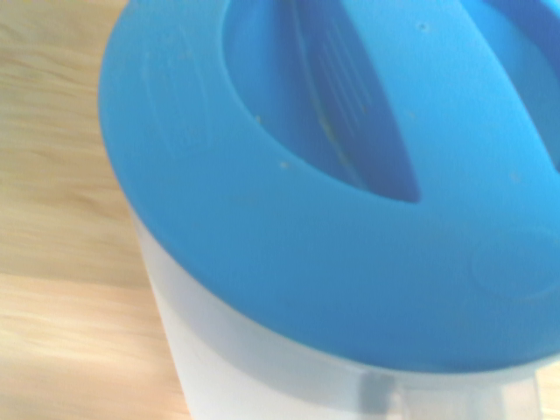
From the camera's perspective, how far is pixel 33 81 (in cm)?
43.2

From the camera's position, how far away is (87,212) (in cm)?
39.5

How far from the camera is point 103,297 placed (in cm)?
37.4

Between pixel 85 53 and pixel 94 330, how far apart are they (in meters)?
0.231

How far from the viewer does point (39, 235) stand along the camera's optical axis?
0.386 m

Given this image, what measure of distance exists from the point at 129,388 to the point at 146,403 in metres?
0.015

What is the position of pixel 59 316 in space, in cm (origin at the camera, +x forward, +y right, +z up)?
(36.7, -15.1, -7.2)

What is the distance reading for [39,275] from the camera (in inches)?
14.78

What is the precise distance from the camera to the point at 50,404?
346 millimetres

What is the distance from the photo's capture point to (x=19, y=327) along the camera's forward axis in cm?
36.2

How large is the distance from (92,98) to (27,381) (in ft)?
0.718

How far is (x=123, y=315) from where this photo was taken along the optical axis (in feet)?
1.218

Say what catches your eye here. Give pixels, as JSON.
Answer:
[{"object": "blue lid", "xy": [289, 201]}]

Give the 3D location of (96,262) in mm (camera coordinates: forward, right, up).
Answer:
(382, -131, -37)

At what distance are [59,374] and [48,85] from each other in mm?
227
